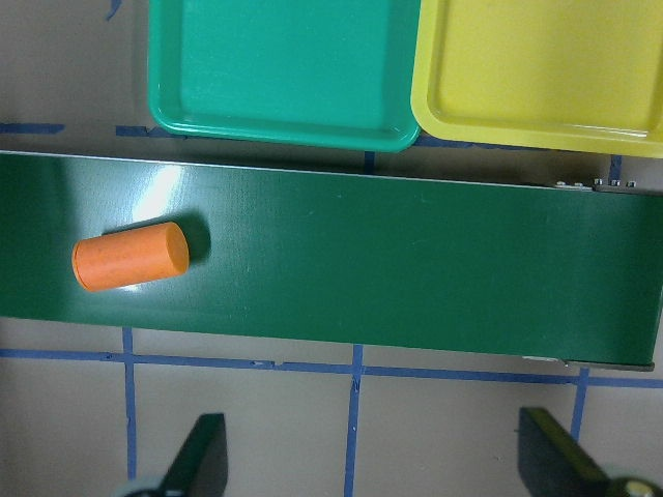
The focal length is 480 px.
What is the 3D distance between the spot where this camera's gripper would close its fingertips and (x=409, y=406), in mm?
379

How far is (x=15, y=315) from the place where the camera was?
433mm

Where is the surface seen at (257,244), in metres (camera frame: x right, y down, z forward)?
(-0.066, -0.003, 0.419)

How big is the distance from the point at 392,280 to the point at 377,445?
0.712ft

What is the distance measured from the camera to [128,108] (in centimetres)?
46.8

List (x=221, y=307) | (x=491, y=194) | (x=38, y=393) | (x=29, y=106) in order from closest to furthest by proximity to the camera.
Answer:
(x=491, y=194)
(x=221, y=307)
(x=29, y=106)
(x=38, y=393)

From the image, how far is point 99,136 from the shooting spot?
0.474m

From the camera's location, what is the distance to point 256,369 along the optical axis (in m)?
0.514

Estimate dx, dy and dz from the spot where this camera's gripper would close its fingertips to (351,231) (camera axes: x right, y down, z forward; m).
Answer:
(0.004, -0.072, 0.253)

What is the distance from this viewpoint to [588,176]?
46.5 cm

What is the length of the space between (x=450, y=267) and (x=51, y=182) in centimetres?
35.1

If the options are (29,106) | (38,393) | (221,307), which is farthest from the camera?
(38,393)

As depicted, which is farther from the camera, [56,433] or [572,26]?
[56,433]

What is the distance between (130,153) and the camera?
1.561 feet

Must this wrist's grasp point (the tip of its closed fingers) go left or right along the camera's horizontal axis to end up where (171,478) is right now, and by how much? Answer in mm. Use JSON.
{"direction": "left", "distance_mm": 49}

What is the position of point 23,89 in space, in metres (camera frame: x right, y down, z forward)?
(-0.303, -0.156, 0.468)

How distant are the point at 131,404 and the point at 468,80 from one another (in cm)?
48.5

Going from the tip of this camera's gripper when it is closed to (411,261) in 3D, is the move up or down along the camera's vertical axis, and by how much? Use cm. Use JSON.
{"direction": "up", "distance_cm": 4.7}

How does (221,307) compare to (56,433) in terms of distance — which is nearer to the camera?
(221,307)

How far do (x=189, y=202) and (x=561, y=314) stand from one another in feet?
1.105

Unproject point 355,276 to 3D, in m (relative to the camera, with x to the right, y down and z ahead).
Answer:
(0.019, 0.025, 0.419)

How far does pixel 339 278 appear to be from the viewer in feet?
1.379

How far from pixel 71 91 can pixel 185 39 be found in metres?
0.124

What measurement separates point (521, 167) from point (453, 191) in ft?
0.346

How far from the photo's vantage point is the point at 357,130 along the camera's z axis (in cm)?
45.5

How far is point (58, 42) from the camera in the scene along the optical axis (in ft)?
1.503

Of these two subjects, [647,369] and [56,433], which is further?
[56,433]
